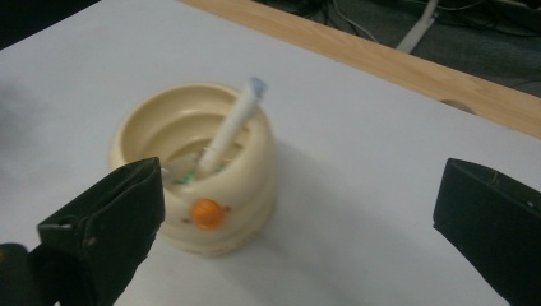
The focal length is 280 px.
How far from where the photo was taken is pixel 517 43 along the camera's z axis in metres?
1.438

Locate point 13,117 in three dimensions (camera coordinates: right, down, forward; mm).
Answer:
(-288, -39, 309)

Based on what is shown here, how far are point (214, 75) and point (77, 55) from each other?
19.9cm

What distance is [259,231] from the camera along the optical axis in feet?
0.757

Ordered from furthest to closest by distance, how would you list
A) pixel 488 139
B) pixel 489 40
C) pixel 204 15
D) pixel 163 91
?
pixel 489 40 → pixel 204 15 → pixel 488 139 → pixel 163 91

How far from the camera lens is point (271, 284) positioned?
0.680 feet

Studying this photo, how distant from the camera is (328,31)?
43.0 centimetres

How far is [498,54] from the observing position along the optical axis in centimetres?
139.4

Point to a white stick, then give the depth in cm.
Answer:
(231, 125), 16.5 cm

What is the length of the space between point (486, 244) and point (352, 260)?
0.160 meters

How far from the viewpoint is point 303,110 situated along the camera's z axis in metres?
0.308

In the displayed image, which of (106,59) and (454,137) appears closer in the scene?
(454,137)

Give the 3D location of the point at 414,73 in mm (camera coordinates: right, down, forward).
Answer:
(194, -107, 372)

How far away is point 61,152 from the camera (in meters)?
0.280

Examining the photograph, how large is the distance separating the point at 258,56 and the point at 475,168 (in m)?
0.327

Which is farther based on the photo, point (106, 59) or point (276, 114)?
point (106, 59)

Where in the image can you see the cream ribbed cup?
(197, 168)

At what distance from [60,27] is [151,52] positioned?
0.168 meters

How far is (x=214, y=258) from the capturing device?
21.9 centimetres
